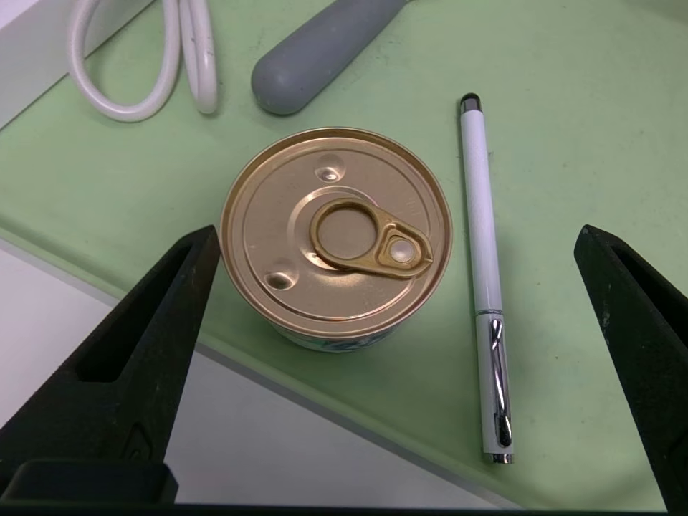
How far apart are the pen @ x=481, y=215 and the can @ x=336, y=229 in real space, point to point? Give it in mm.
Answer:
Around 62mm.
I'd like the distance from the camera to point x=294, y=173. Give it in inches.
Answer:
Around 5.6in.
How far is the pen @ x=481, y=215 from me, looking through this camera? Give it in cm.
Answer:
Around 16.9cm.
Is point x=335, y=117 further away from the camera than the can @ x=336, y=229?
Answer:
Yes.
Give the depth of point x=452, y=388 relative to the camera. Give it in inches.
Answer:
Around 6.0in.
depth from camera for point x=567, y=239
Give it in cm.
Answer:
Around 17.3cm.
